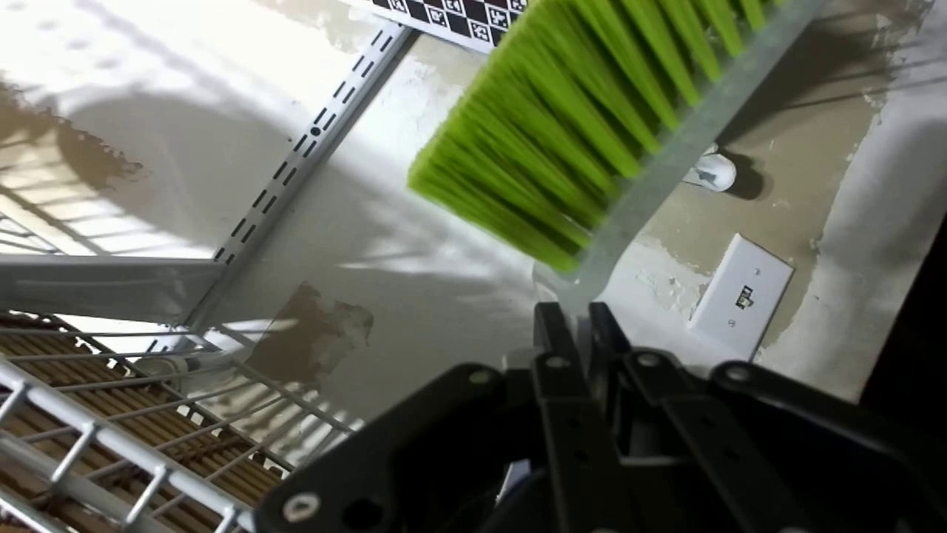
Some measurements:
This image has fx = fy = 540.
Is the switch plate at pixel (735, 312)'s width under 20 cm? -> yes
